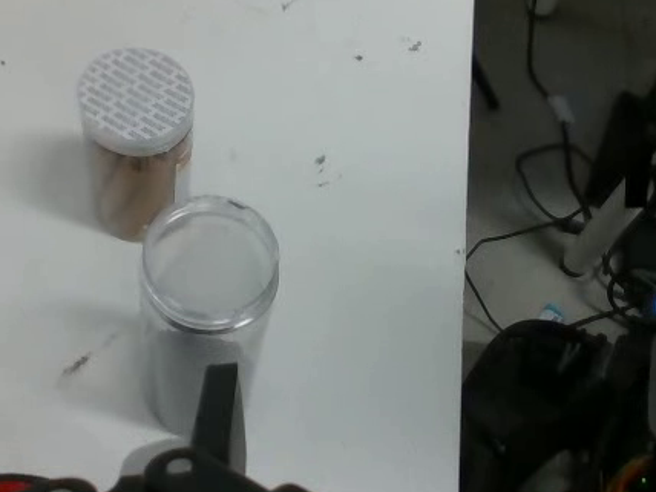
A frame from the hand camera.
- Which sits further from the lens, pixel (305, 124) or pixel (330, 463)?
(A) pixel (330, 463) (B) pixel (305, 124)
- B
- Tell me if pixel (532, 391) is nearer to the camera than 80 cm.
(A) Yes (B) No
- B
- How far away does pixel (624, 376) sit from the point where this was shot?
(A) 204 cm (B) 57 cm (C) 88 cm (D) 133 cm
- C
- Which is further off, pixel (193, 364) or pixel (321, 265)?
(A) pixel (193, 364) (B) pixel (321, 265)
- B
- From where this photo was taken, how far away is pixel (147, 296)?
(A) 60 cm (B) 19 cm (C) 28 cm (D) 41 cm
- D
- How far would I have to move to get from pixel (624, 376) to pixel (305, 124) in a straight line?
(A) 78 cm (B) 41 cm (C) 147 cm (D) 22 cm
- B
